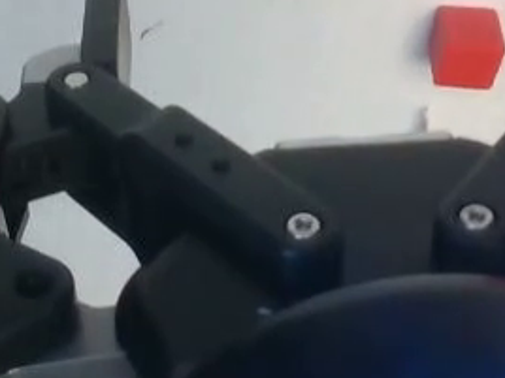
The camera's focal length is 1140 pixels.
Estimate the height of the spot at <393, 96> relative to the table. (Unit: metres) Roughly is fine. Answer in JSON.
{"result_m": 0.00}
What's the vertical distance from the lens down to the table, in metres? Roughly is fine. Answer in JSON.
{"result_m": 0.47}
